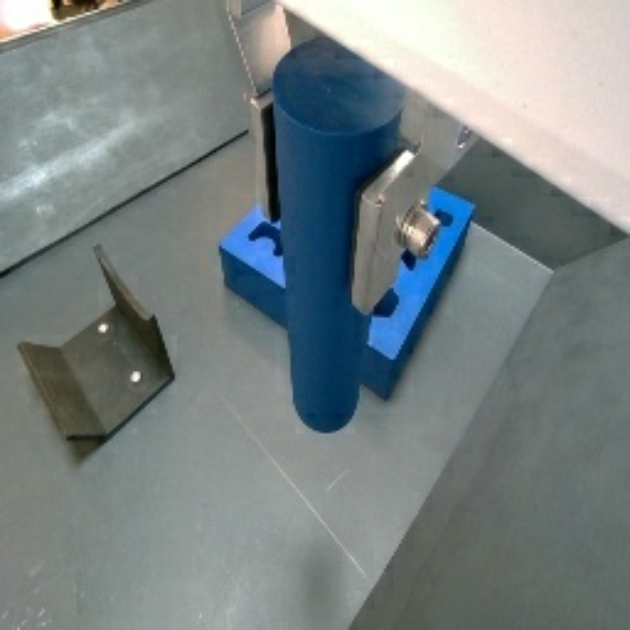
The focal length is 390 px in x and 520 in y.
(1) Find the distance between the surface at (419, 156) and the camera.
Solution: 10.3 cm
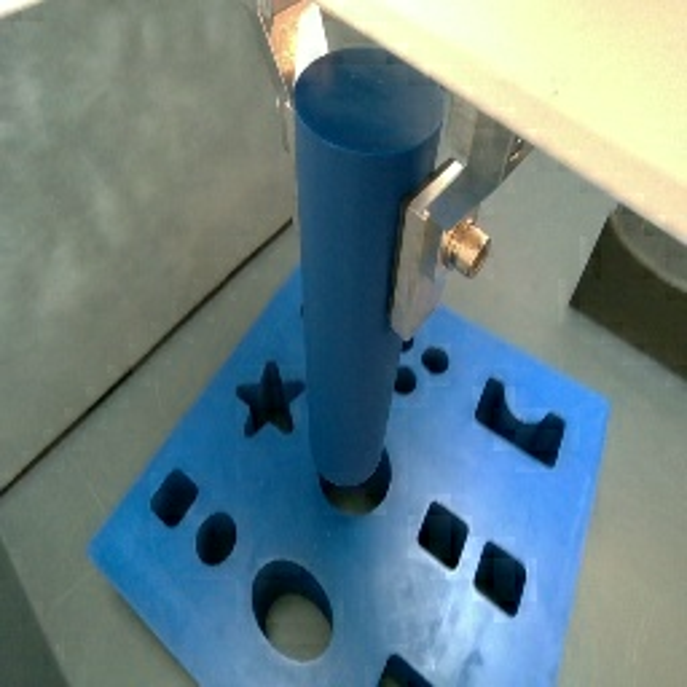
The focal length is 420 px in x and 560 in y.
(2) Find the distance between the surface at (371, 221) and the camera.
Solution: 11.1 cm
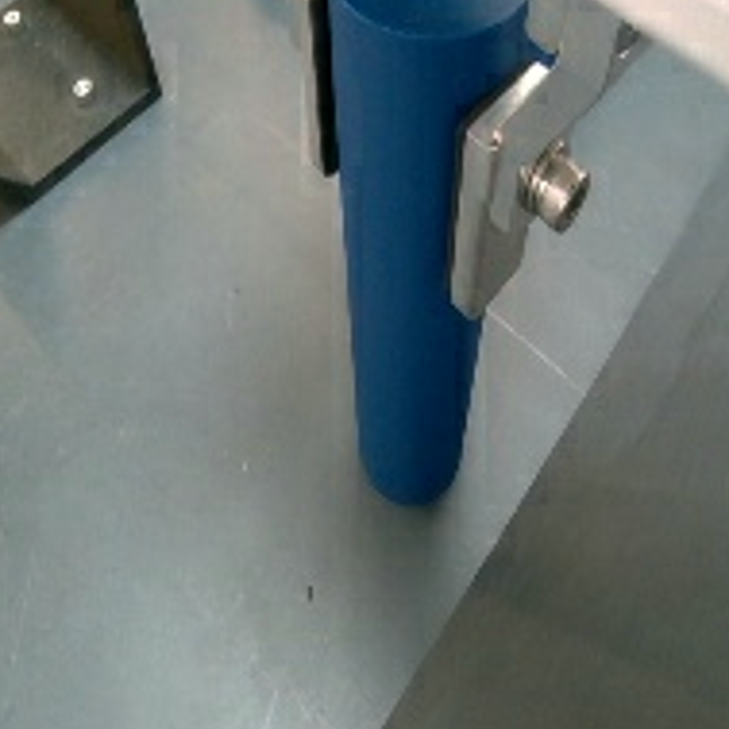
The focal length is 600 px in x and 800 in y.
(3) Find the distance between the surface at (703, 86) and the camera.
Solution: 31.3 cm
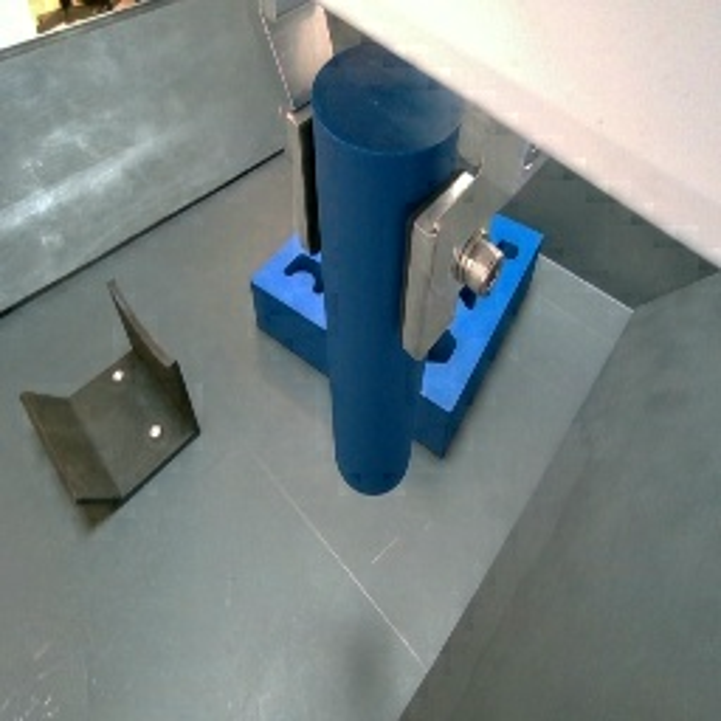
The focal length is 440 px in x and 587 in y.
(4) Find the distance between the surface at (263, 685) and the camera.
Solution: 30.1 cm
